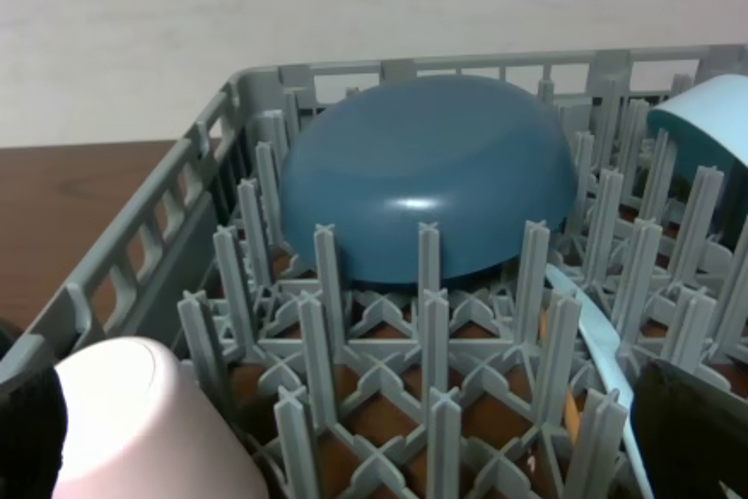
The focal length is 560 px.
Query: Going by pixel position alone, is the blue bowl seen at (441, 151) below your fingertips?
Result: no
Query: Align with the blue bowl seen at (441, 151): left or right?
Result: right
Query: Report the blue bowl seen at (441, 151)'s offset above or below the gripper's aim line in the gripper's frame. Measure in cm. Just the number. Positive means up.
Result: -3.1
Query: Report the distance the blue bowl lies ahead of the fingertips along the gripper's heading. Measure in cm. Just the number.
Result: 23.0
